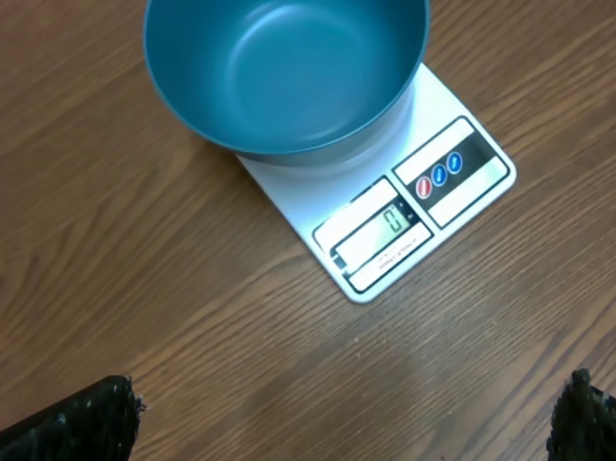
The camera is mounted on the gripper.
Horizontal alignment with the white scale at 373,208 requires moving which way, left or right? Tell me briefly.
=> Right, judging by the image.
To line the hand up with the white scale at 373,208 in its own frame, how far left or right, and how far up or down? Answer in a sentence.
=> It's 15 mm to the right and 41 mm down in the gripper's frame.
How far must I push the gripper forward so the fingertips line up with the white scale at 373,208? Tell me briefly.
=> About 220 mm, forward only.
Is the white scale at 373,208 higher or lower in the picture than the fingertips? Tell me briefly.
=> In the picture, the white scale at 373,208 appears higher than the fingertips.
